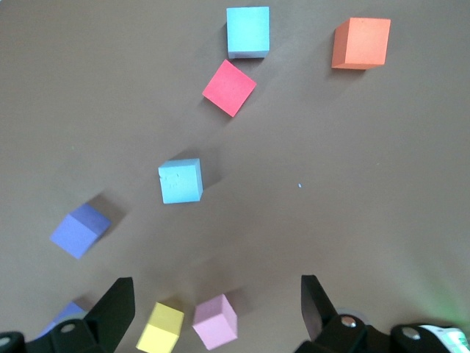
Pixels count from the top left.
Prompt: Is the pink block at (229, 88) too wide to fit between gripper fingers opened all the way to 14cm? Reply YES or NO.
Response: NO

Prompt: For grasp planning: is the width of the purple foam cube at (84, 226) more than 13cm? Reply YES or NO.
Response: NO

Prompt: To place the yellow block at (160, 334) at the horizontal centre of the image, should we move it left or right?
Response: right

